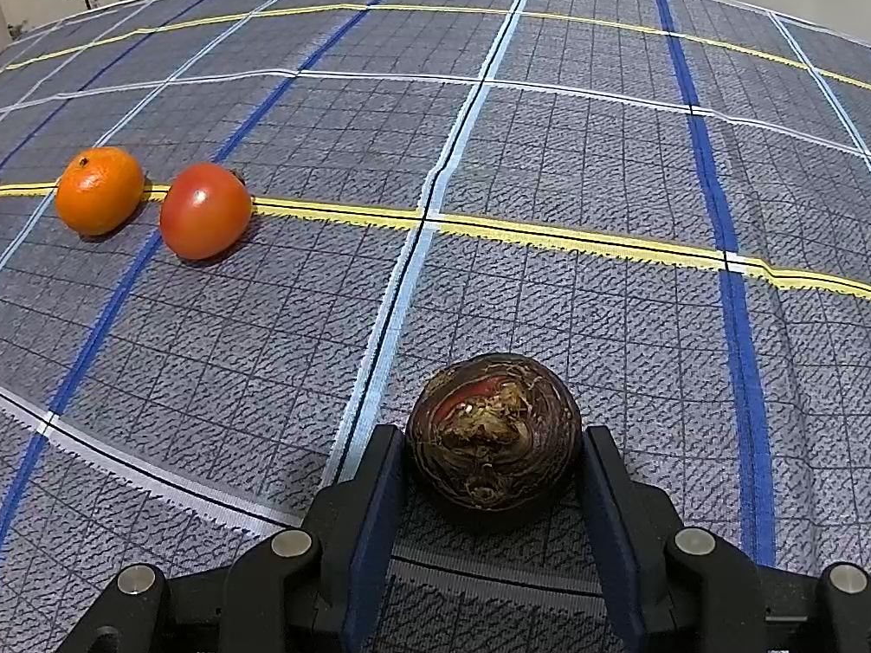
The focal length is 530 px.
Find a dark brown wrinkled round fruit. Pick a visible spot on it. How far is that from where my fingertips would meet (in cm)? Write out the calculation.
Where the fingertips would meet: at (491, 453), depth ≈ 12.9 cm
Dark brown wrinkled round fruit: at (493, 427), depth ≈ 10.2 cm
Ahead = object depth − fingertip depth = 10.2 − 12.9 = -2.7 cm
Right of the fingertips ≈ 0.0 cm
Down from the fingertips ≈ -1.3 cm
Straight-line distance = √(ahead² + right² + down²) = √((-2.7)² + 0.0² + (-1.3)²) = 3.0 cm
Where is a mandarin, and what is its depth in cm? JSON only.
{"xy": [100, 192], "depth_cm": 16.3}
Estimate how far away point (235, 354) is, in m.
0.144
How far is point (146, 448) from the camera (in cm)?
12.3
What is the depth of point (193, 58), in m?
0.291
